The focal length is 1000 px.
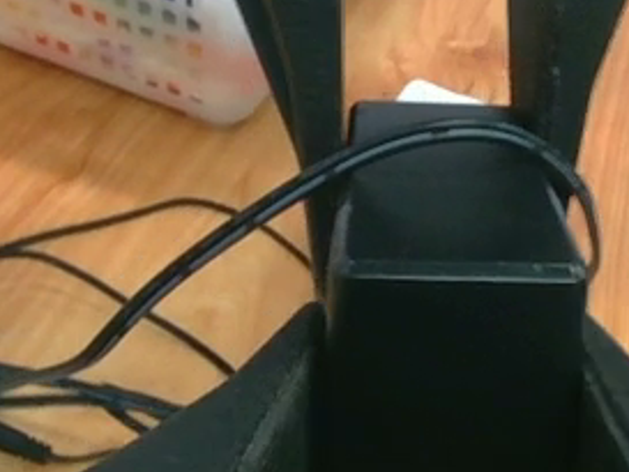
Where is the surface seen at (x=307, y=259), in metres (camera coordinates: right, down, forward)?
(-0.001, 0.009, 0.403)

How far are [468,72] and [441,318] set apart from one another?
43.1 centimetres

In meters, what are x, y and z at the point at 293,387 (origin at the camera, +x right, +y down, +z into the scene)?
(-0.002, 0.017, 0.112)

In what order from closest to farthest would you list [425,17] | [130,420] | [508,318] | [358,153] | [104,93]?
[508,318] → [358,153] → [130,420] → [104,93] → [425,17]

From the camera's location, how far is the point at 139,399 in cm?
33.9

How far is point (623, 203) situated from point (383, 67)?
0.467 ft

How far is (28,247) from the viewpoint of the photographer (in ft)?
1.26

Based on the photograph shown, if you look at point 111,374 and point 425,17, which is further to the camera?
point 425,17

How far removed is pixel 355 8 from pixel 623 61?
161 millimetres

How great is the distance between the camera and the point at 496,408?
116 mm

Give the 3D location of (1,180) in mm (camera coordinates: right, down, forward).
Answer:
(-121, -22, 409)

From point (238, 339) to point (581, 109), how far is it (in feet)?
0.77

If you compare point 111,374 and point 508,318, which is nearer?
point 508,318

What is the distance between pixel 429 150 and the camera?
0.456 ft

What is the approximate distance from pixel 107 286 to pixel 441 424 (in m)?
0.27

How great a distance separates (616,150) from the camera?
0.50 m

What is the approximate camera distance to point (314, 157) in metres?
0.16

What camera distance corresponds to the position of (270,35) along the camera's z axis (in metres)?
0.16

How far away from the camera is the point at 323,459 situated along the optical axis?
0.12 metres

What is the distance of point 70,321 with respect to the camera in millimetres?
364

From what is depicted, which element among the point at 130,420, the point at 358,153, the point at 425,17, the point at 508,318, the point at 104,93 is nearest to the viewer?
the point at 508,318
